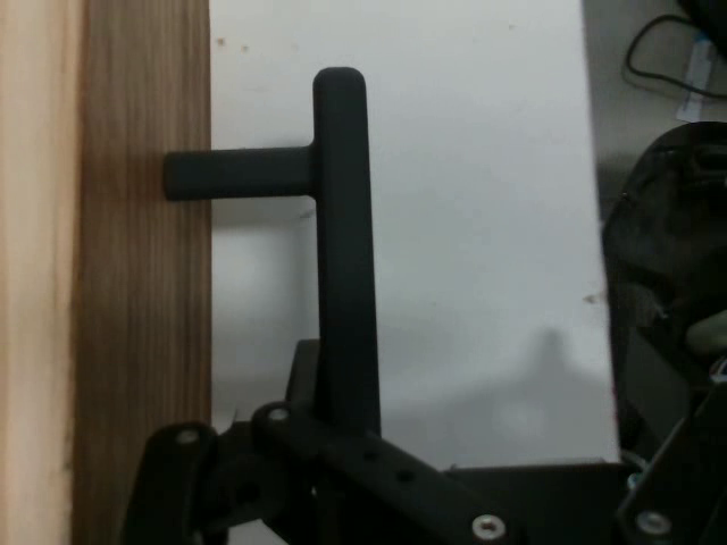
- Under 100 mm from the camera, the spot at x=503, y=160? Reply YES or NO.
- NO.
- Under 410 mm from the camera, the spot at x=386, y=312? Reply YES or NO.
- YES.
- Under 130 mm from the camera, the stiff black handle at x=341, y=244? Reply YES or NO.
- NO.
- Under 2000 mm from the camera, the spot at x=705, y=22? Reply YES or NO.
- YES.
- Under 70 mm from the camera, the spot at x=588, y=484? Reply YES or NO.
- NO.
